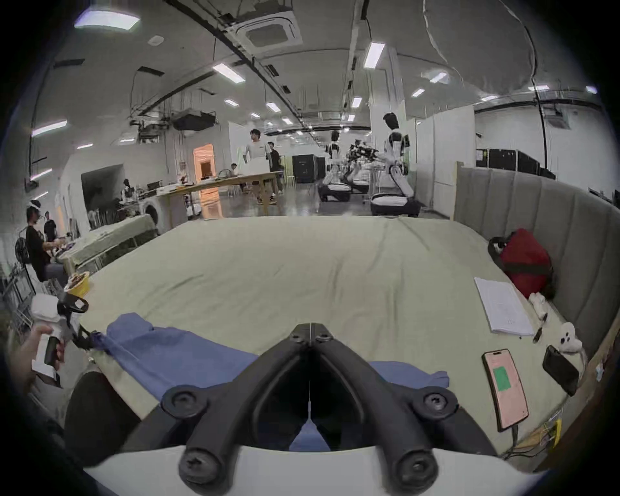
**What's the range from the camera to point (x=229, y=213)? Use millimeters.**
About 3778 mm.

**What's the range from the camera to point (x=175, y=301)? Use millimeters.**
About 405 mm.

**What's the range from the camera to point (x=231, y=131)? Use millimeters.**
About 5701 mm.

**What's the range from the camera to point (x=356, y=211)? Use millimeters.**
About 3061 mm.

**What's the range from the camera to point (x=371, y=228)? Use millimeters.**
About 851 mm.

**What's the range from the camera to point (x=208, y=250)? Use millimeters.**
About 727 mm.

